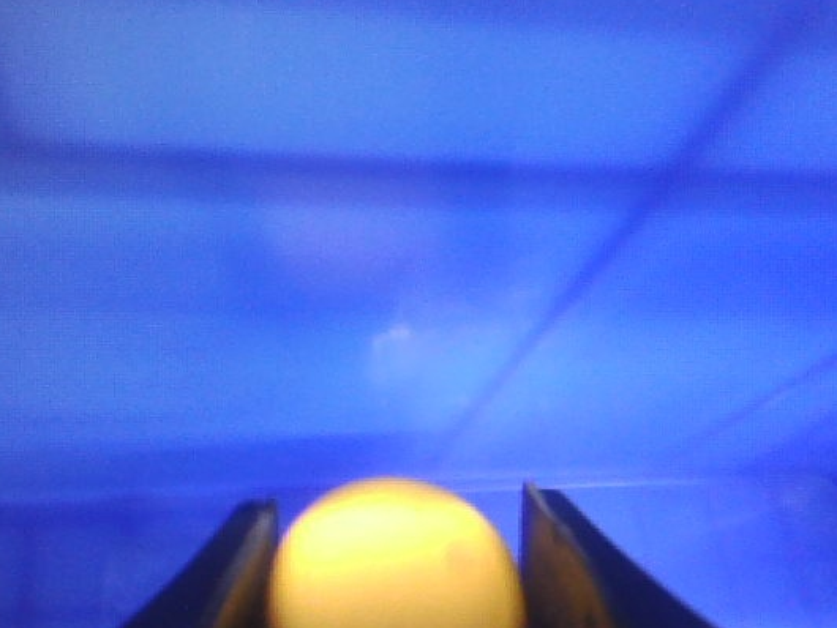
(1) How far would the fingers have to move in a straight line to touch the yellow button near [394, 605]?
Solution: 1.3 cm
